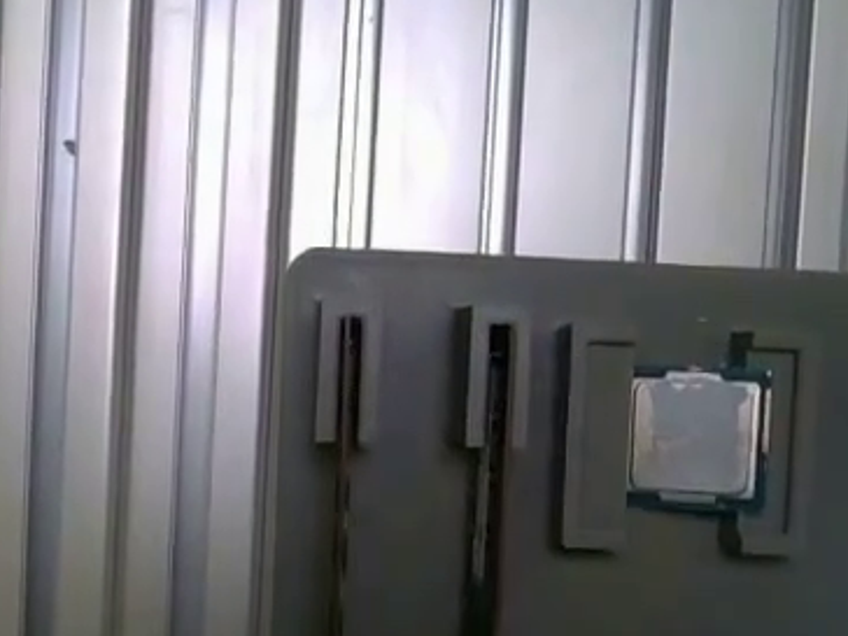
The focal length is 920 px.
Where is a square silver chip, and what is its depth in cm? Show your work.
Pixel: (695, 418)
Endpoints: (633, 435), (765, 439)
Apparent size = √((765 - 633)² + (439 - 435)²) = 132 px
True size ≈ 3.3 cm
Depth = focal length × true size / apparent size = 920 × 3.3 / 132 = 23.0 cm
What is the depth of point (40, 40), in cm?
24.4
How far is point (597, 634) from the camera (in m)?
0.24
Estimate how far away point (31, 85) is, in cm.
24.5
